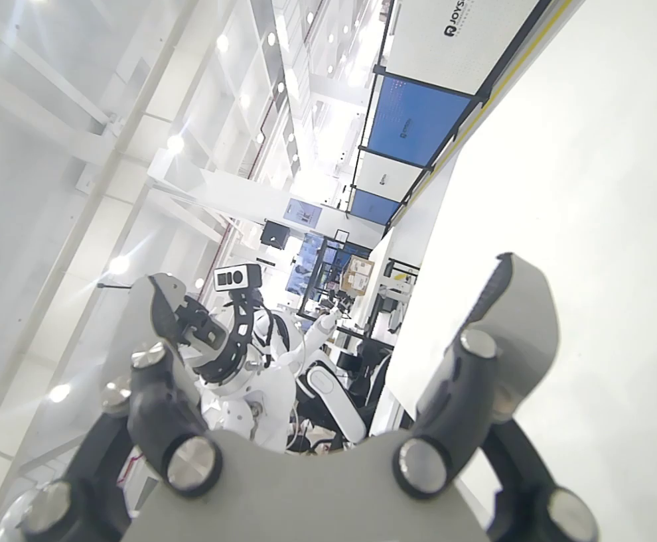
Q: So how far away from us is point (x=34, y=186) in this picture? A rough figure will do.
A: Somewhere near 187 inches.
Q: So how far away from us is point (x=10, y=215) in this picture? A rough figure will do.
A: Somewhere near 179 inches.
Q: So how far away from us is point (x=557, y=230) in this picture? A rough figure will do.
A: Somewhere near 11 inches.
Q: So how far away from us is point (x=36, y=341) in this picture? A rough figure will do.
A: Somewhere near 216 inches.
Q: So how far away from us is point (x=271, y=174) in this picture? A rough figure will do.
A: Somewhere near 345 inches.
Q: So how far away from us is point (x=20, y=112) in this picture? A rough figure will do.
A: Somewhere near 166 inches.
